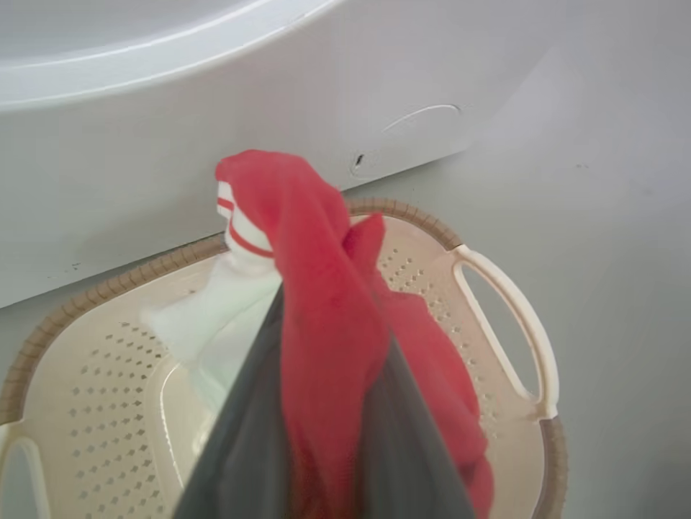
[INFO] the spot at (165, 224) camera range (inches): 11.9
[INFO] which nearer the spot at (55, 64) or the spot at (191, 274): spot at (55, 64)
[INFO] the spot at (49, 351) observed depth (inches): 8.0
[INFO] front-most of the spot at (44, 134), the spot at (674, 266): spot at (44, 134)
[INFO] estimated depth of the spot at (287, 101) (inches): 8.6
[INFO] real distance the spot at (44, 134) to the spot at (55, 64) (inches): 1.5
